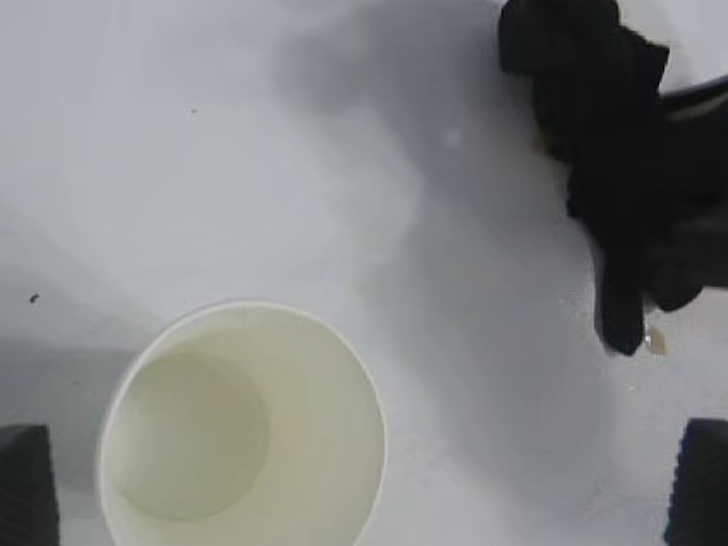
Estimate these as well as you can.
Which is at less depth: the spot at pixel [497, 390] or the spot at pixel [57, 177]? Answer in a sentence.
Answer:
Checking the spot at pixel [497, 390] against the spot at pixel [57, 177], the one with less depth is the spot at pixel [57, 177].
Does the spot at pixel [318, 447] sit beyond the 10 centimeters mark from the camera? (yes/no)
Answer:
yes
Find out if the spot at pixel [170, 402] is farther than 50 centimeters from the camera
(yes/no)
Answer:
no
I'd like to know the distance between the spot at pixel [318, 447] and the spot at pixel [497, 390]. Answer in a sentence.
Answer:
The spot at pixel [318, 447] and the spot at pixel [497, 390] are 9.3 centimeters apart.
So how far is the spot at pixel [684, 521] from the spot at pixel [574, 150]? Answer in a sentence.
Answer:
Taking depth into account, the spot at pixel [684, 521] and the spot at pixel [574, 150] are 23.9 centimeters apart.
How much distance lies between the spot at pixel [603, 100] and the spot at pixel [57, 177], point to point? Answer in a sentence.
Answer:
Between the spot at pixel [603, 100] and the spot at pixel [57, 177], the distance is 19.1 centimeters.
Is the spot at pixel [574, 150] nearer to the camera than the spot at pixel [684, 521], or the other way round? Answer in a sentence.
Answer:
Between the spot at pixel [684, 521] and the spot at pixel [574, 150], the one closer to the camera is the spot at pixel [684, 521].
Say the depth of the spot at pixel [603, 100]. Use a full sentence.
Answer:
The camera's distance to the spot at pixel [603, 100] comes out to 32.3 centimeters.
